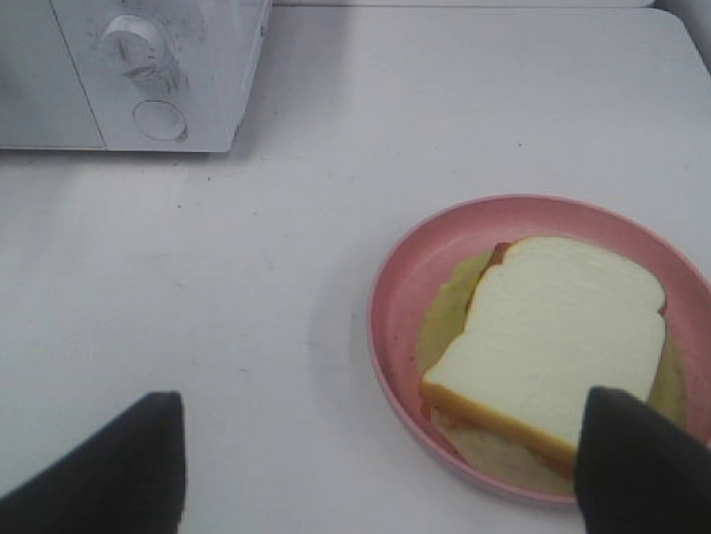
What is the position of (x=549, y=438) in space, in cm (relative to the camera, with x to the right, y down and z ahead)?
(9.4, 8.3, 33.5)

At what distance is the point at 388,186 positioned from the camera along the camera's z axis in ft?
1.71

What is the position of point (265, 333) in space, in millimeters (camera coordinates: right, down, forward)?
(-56, 42, 435)

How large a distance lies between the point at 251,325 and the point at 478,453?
163 millimetres

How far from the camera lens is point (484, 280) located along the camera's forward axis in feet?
1.28

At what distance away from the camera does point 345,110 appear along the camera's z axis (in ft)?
1.91

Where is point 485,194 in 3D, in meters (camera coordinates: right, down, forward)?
(0.096, -0.054, 0.510)

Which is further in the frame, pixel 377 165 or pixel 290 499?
pixel 377 165

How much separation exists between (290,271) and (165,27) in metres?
0.17

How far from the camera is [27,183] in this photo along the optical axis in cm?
53.5

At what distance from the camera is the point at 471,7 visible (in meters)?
0.69

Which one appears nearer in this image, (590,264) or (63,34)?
(590,264)

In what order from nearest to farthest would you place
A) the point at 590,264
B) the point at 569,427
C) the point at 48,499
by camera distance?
the point at 48,499 → the point at 569,427 → the point at 590,264

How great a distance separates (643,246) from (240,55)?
327mm

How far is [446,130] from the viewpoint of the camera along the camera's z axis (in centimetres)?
56.1

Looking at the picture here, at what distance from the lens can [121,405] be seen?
40.7 cm

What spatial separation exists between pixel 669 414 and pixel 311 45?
44.9cm

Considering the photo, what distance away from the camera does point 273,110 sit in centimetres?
58.5

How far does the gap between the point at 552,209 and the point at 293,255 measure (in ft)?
0.58

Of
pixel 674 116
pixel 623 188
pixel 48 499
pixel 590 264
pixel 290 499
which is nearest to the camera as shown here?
pixel 48 499

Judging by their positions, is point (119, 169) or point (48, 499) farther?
point (119, 169)

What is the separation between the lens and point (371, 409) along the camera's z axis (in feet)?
1.30

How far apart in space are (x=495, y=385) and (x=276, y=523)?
13.1 cm
